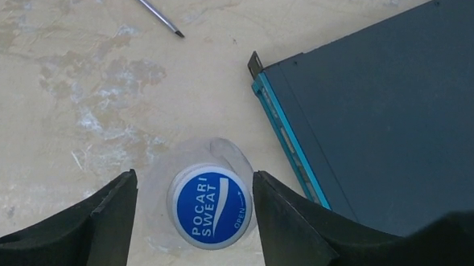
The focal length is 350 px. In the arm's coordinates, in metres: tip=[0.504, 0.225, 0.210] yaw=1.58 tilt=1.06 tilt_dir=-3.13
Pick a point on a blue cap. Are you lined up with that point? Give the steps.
Blue cap: at (209, 196)
Where the gripper would land, going straight down: (194, 182)
Offset right in the picture ≈ 0.006 m
Offset up in the picture ≈ -0.006 m
Picture right, in the arm's axes = (cos(yaw), sin(yaw)) = (cos(1.58), sin(1.58)) = (-0.009, 1.000)
Picture up, in the arm's axes = (-sin(yaw), cos(yaw)) = (-1.000, -0.009)
Move = offset right × picture right + offset up × picture up = 0.006 × (-0.009, 1.000) + (-0.006) × (-1.000, -0.009) = (0.006, 0.006) m
New position = tip + move = (0.504, 0.225) + (0.006, 0.006) = (0.510, 0.231) m
Distance to move = √(0.006² + 0.006²) = 0.008 m
Lined up (within 0.02 m)? 0.008 < 0.02, so yes
